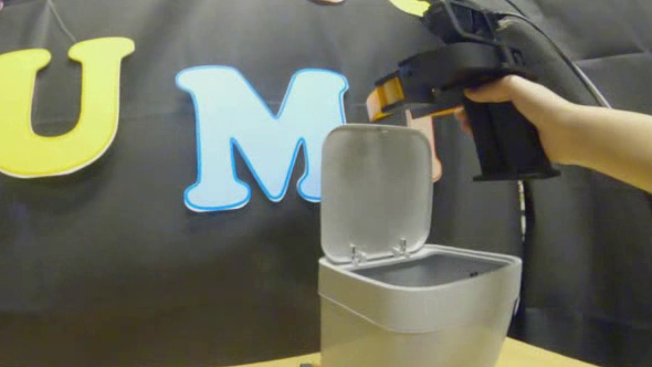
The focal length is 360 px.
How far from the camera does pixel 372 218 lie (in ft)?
1.750

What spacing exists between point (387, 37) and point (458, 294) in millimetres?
857

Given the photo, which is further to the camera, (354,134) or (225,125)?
(225,125)

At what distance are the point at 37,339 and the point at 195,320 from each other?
13.44 inches

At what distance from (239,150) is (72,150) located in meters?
0.327

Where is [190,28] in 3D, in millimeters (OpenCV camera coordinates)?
(-261, -395, 665)

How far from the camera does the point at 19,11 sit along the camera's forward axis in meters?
0.472

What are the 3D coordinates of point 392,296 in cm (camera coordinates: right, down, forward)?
(7.1, 11.9, 32.6)

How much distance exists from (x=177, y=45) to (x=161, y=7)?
12.7cm

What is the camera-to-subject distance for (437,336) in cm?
31.7

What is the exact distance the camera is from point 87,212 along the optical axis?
1.757 feet

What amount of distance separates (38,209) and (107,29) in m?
0.455

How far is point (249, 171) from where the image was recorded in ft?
2.253

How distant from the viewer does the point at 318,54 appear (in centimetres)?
81.6

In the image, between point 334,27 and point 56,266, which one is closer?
point 56,266

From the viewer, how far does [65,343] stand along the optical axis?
0.483 m

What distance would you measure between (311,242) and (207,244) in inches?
8.74

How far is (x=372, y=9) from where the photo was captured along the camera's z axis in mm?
930

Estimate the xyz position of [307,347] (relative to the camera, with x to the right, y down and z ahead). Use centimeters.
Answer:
(-1.8, 42.1, 73.5)

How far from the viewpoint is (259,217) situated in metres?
0.698
